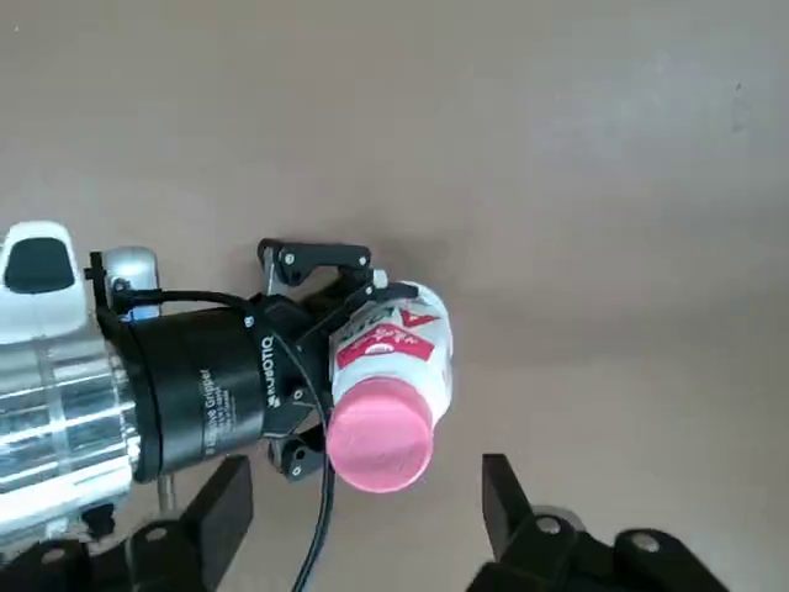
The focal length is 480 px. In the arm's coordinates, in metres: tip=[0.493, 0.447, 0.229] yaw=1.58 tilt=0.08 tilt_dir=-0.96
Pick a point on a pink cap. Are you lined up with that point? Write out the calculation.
Pink cap: at (379, 440)
Spot straight below the gripper: (377, 435)
Error right in the image ≈ 0.001 m
Error up in the image ≈ -0.002 m
Image right, in the arm's axes = (cos(yaw), sin(yaw)) = (cos(1.58), sin(1.58)) = (-0.009, 1.000)
Image up, in the arm's axes = (-sin(yaw), cos(yaw)) = (-1.000, -0.009)
Move = error right · image right + error up · image up = 0.001 · (-0.009, 1.000) + (-0.002) · (-1.000, -0.009) = (0.002, 0.001) m
Goal = tip + move = (0.493, 0.447) + (0.002, 0.001) = (0.495, 0.448) m
Length of the move = √(0.002² + 0.001²) = 0.002 m
Lined up (within 0.02 m)? 0.002 < 0.02, so yes
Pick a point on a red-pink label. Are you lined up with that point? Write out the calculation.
Red-pink label: at (385, 338)
Spot straight below the gripper: (377, 435)
Error right in the image ≈ -0.002 m
Error up in the image ≈ 0.024 m
Image right, in the arm's axes = (cos(yaw), sin(yaw)) = (cos(1.58), sin(1.58)) = (-0.009, 1.000)
Image up, in the arm's axes = (-sin(yaw), cos(yaw)) = (-1.000, -0.009)
Move = error right · image right + error up · image up = -0.002 · (-0.009, 1.000) + 0.024 · (-1.000, -0.009) = (-0.024, -0.002) m
Goal = tip + move = (0.493, 0.447) + (-0.024, -0.002) = (0.469, 0.445) m
Length of the move = √((-0.024)² + (-0.002)²) = 0.024 m
Lined up (within 0.02 m)? 0.024 ≥ 0.02, so no
